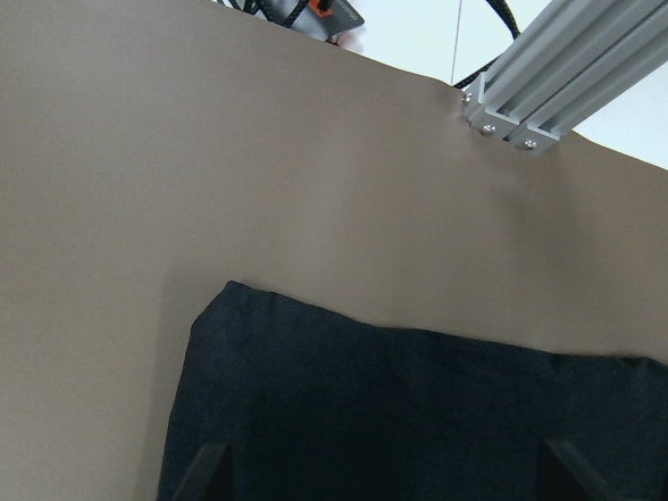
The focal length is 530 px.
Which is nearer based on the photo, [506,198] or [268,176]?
[268,176]

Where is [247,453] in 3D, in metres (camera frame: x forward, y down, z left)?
(0.258, 0.100, 0.043)

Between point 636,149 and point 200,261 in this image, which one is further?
point 636,149

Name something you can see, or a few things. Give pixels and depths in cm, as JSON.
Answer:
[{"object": "cloth", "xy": [433, 417], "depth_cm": 29.3}]

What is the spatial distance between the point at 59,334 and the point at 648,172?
42.1cm

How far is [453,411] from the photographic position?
0.976 ft

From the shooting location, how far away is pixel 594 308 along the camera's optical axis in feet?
1.157

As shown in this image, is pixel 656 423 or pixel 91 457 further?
pixel 656 423

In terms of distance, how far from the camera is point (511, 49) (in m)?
0.333

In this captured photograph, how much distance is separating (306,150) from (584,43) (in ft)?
0.553

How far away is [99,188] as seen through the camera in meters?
0.279

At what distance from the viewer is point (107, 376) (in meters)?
0.252

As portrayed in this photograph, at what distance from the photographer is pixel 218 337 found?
26.9 cm

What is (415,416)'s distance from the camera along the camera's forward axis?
0.290m

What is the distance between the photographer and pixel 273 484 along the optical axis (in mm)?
257

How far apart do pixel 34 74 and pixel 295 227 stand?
0.162m

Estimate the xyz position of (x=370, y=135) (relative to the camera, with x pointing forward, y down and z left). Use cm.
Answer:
(34.0, -7.4, -2.4)

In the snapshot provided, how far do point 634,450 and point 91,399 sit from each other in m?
0.315
